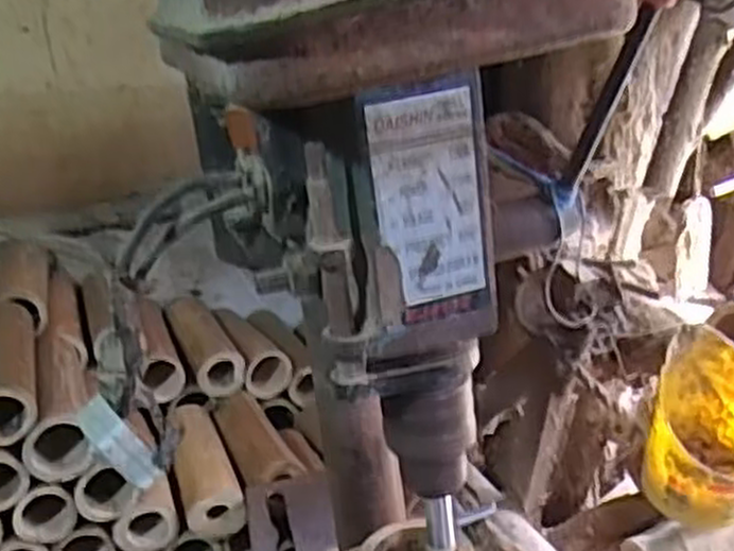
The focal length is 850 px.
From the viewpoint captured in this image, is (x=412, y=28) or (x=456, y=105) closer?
(x=412, y=28)

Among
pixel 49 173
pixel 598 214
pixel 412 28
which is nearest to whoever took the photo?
pixel 412 28

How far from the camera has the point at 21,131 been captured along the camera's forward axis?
0.903 metres

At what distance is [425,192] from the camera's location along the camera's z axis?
320 mm

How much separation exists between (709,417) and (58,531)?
0.570m

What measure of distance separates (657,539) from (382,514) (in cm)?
42.1

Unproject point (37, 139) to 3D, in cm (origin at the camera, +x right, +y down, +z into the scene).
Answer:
(-36.4, -15.0, 91.9)

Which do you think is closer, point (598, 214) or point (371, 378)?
point (371, 378)

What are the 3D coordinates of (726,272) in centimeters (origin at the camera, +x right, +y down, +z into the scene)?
(60.2, -0.5, 145.9)

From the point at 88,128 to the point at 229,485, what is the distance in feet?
1.479

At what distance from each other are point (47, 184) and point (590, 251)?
61.8 centimetres

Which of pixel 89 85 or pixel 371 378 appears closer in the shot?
pixel 371 378

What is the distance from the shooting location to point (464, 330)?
0.342m

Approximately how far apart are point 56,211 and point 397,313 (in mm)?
789

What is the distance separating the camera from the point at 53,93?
89.0cm

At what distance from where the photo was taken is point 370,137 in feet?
1.003

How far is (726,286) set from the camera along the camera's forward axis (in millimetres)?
1465

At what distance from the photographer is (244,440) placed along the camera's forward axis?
0.816m

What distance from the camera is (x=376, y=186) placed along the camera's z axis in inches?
12.30

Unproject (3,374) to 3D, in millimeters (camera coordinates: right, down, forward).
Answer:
(-294, 80, 669)

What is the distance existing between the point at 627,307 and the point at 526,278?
91 millimetres

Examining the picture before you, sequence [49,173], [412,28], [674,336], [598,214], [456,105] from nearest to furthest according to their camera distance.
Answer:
[412,28]
[456,105]
[674,336]
[598,214]
[49,173]

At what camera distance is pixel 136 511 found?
707mm
